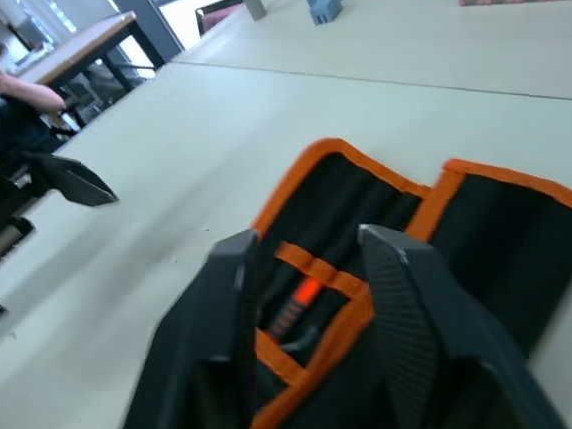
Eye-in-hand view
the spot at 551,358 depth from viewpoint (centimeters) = 12.9
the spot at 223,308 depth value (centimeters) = 6.7
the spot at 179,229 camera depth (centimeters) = 30.2
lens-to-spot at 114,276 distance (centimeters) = 30.1
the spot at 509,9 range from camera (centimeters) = 29.5
